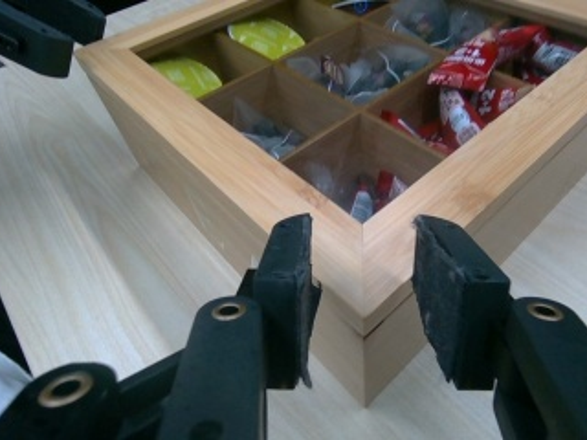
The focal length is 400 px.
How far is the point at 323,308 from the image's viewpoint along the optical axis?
0.129 m

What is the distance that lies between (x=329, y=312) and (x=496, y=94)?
14.3 centimetres

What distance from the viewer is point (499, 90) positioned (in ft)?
0.621

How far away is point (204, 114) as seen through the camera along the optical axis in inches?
6.95

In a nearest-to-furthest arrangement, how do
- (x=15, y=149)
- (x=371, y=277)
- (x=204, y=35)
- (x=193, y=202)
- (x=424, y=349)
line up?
(x=371, y=277) → (x=424, y=349) → (x=193, y=202) → (x=204, y=35) → (x=15, y=149)

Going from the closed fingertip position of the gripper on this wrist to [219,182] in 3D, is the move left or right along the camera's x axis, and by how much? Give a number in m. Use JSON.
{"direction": "left", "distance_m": 0.046}

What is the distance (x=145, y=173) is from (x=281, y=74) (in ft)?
0.430

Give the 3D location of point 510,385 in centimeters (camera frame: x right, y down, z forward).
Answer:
(3.8, 2.9, 6.7)

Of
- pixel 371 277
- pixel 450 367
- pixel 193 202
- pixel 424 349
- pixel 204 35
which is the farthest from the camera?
pixel 204 35

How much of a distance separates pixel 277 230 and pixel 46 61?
18.5 cm

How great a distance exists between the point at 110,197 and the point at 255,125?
12.2cm

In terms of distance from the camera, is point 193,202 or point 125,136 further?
point 125,136

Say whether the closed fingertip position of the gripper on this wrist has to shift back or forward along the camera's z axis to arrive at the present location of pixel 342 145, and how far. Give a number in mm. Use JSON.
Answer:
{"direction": "forward", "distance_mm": 78}

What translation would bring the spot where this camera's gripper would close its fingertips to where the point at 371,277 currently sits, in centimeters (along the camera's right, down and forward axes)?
(0.3, 1.0, 0.2)

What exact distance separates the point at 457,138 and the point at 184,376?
0.159m

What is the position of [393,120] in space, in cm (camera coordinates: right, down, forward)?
(4.9, -4.9, 19.2)

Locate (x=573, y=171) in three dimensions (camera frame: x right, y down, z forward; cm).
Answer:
(15.0, -2.6, 20.1)

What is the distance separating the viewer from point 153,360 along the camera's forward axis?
0.201 m

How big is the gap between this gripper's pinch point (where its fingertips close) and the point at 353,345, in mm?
38

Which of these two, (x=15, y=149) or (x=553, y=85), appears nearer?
(x=553, y=85)

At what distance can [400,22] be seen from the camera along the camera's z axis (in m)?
0.246

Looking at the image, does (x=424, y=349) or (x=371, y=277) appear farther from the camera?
(x=424, y=349)

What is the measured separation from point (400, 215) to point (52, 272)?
21.6 cm

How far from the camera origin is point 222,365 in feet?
0.188

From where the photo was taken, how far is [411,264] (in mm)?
110

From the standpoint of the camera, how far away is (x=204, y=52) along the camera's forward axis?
0.872 feet

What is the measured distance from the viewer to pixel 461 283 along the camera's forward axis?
0.069 m
